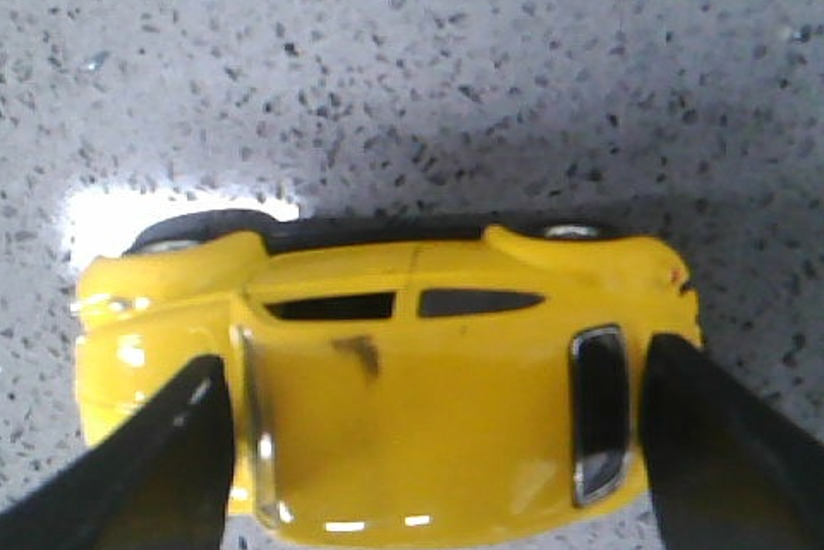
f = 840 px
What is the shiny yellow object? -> It is a toy car.
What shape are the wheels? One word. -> Round
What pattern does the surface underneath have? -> Dark speckles on grey
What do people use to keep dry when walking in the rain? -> An umbrella or raincoat
Please estimate the fingertips' distance from the beetle at (419, 387). (in inches) Leave out the unit. -> 0.2
